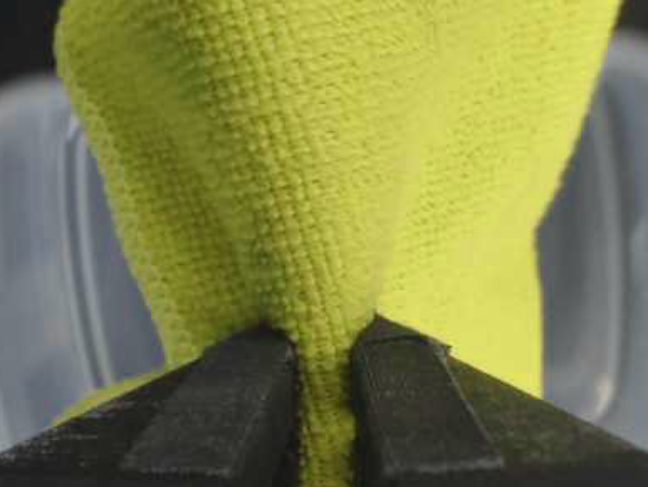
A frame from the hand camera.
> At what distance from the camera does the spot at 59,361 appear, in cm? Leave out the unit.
37.1
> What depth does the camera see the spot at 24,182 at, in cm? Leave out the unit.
36.3
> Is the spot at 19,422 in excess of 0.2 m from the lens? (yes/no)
Yes.
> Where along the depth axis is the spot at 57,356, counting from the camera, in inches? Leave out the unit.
14.6
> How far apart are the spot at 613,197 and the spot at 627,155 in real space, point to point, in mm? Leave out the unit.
15
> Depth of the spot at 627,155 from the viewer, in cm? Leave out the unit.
36.4
